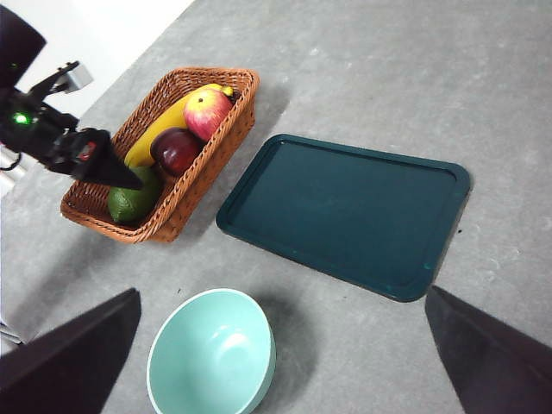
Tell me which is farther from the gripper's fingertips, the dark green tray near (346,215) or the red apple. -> the red apple
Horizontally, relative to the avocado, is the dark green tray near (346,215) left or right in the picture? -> right
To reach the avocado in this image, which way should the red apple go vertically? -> down
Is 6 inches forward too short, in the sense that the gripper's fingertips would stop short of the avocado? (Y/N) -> Y
